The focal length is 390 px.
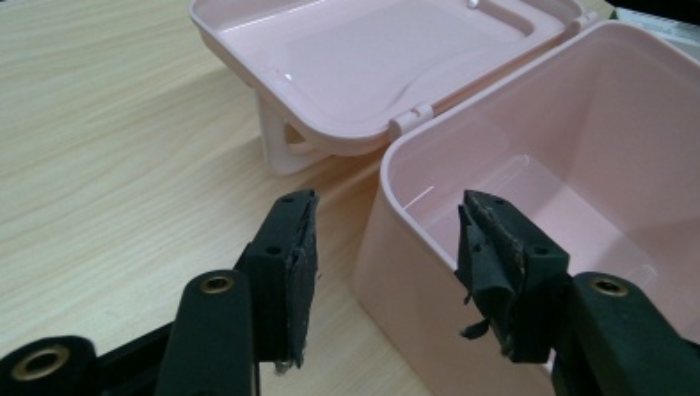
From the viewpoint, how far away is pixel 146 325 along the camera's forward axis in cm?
22.7

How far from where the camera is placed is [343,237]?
10.75 inches

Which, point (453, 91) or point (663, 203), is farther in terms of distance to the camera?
point (663, 203)

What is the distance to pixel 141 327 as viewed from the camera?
0.741 ft

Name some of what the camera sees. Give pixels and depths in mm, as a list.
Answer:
- box [603,167]: 286 mm
- lid [372,50]: 244 mm

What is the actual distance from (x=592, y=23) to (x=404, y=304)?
197 millimetres

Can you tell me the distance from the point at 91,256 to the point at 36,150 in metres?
0.102

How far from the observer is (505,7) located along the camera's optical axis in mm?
269

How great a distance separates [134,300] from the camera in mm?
233

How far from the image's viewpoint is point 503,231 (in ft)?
0.277

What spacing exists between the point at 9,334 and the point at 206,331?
0.770ft

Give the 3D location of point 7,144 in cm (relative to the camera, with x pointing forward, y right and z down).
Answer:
(27.8, -24.6, -3.8)

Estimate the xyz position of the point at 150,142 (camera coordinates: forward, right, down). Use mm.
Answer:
(294, -152, -42)

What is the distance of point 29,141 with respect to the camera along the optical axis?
0.282 m

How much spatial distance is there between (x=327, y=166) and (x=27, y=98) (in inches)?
9.44

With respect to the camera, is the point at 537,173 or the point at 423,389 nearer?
the point at 423,389

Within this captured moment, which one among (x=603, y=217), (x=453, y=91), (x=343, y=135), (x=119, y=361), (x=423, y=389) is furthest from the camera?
(x=603, y=217)

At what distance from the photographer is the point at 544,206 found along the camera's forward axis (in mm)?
307
